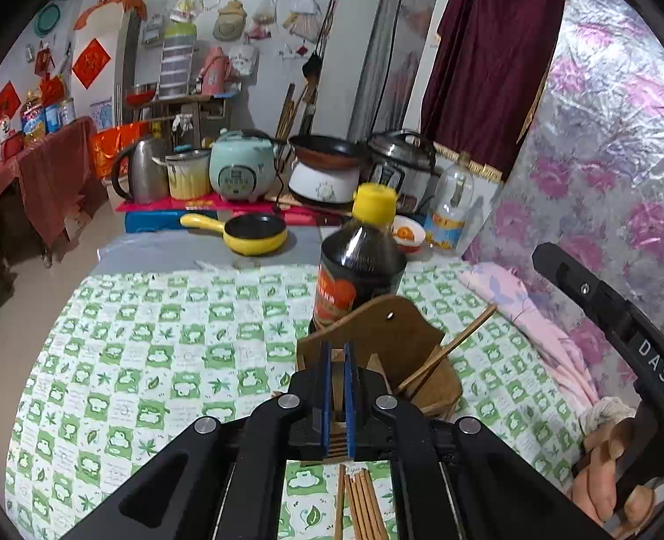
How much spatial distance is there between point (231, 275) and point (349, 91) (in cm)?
192.3

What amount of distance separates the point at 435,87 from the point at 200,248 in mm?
943

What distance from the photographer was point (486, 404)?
32.9cm

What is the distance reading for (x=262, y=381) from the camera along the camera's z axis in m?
0.329

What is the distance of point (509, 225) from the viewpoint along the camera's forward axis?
57.2cm

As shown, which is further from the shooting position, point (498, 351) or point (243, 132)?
point (243, 132)

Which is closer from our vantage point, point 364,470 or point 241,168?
point 364,470

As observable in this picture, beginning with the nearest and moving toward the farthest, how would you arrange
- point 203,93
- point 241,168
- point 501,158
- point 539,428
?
point 539,428
point 501,158
point 241,168
point 203,93

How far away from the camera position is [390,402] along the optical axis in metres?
0.075

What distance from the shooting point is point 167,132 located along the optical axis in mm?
1450

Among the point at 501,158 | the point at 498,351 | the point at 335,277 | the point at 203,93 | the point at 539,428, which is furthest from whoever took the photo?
the point at 203,93

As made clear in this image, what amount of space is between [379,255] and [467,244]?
69.6 centimetres

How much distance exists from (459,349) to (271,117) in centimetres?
224.1

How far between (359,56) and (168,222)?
1.862 m

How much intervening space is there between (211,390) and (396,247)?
286 millimetres

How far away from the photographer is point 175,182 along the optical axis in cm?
73.2

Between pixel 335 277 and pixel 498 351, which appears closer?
pixel 335 277

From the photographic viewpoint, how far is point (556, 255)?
10.9 cm

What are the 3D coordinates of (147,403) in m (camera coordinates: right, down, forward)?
(-0.243, 0.169, 0.256)

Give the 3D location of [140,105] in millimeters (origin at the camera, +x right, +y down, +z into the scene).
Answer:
(-1334, -1162, 1247)

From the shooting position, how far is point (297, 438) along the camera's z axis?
0.066 metres

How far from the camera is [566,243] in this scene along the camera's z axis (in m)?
0.419

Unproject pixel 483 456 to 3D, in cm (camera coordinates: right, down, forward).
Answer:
(4.0, 4.9, 5.0)
